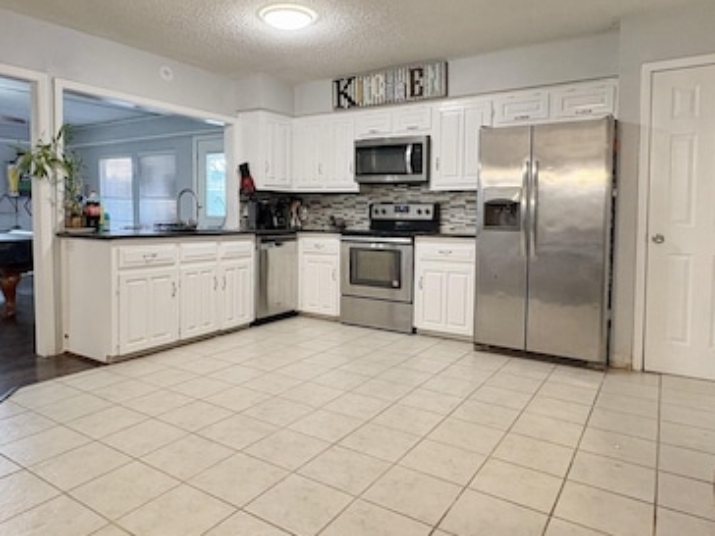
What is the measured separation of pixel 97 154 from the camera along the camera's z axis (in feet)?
27.1

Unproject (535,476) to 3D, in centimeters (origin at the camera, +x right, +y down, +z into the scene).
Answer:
(75, 87, 229)

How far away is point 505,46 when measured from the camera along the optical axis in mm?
4195

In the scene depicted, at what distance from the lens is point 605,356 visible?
150 inches

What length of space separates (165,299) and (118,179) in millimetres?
5049

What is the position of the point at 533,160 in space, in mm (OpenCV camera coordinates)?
(1295, -823, 3820)

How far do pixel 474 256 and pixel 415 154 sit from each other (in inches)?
44.3

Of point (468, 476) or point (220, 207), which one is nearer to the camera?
point (468, 476)

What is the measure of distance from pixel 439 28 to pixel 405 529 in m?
3.35

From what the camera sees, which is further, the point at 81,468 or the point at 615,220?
the point at 615,220

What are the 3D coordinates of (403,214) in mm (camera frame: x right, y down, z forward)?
(441, -550, 5044)

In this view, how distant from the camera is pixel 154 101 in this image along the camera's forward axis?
431 centimetres

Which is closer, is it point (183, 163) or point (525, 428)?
point (525, 428)

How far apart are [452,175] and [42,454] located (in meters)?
3.71

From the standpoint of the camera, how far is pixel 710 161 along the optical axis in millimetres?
3462

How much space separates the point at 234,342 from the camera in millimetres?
4352

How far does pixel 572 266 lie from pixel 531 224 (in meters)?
0.41

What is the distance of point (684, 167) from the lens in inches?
139

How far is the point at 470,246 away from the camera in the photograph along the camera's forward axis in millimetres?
4372

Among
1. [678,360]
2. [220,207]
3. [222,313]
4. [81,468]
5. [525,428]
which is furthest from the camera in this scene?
[220,207]

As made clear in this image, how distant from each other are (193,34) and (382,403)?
306 cm

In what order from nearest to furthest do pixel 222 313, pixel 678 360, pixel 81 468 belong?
pixel 81 468 < pixel 678 360 < pixel 222 313

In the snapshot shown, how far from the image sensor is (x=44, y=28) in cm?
348
